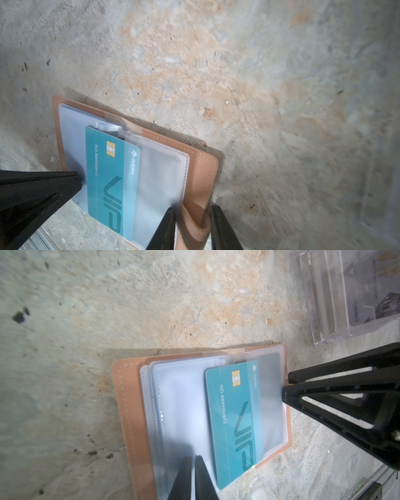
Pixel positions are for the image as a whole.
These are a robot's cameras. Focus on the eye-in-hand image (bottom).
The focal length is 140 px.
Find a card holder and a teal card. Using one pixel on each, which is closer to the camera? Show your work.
Card holder: at (127, 401), depth ≈ 7.8 cm
Teal card: at (234, 414), depth ≈ 10.6 cm
Depths: 7.8 < 10.6
Answer: card holder
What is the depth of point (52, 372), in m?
0.065
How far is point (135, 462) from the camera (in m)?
0.081
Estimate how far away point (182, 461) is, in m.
0.086
